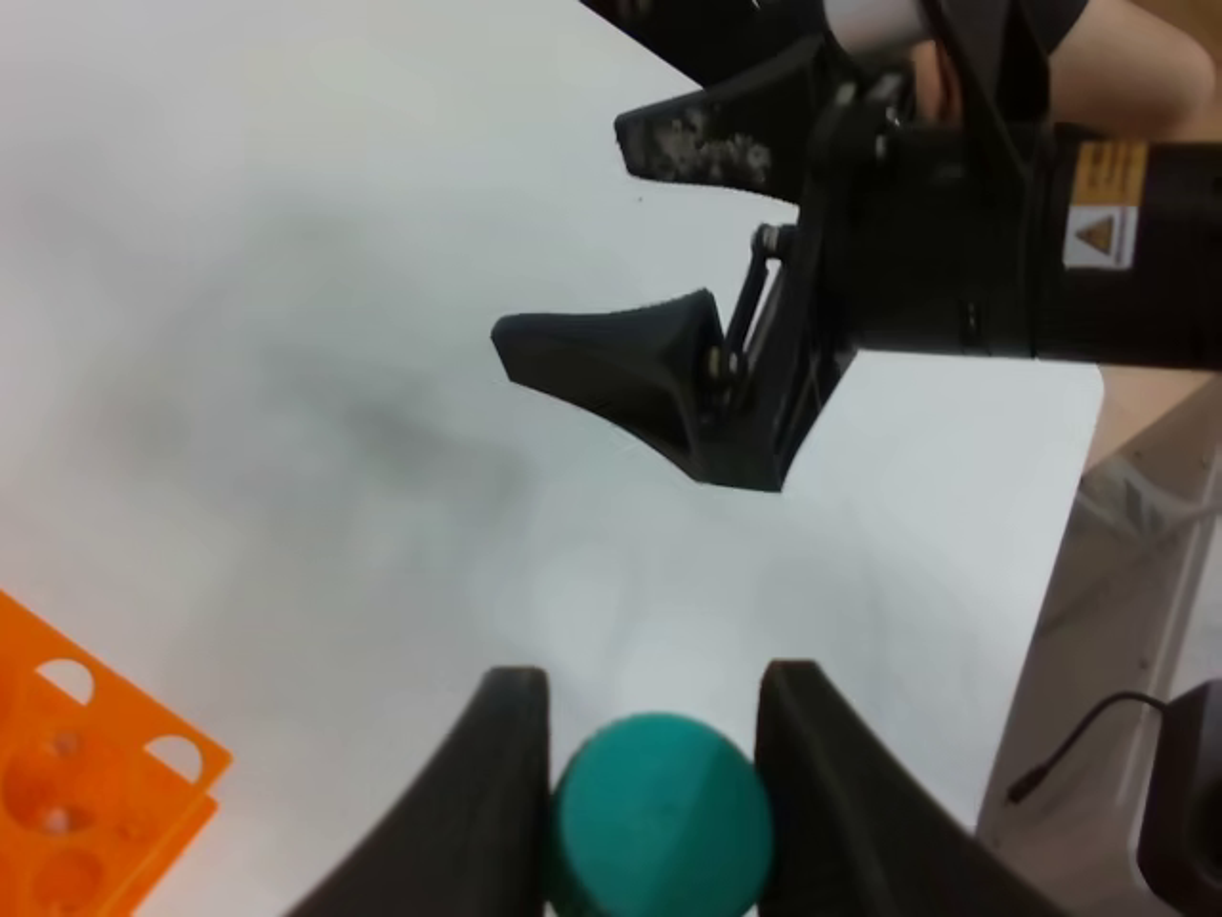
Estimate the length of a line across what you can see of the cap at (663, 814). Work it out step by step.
Real size ≈ 1.9 cm
Edges: (550, 814), (770, 814)
Apparent size = 770 − 550 = 220 px
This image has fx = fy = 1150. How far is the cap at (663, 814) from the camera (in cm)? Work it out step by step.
Distance = focal length × real size / apparent size = 1150 × 1.9 / 220 = 9.9 cm
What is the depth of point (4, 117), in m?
0.441
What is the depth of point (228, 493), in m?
0.387
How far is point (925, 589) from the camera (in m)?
0.469
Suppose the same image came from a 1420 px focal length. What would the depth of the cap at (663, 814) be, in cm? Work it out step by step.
Distance = focal length × real size / apparent size = 1420 × 1.9 / 220 = 12.3 cm
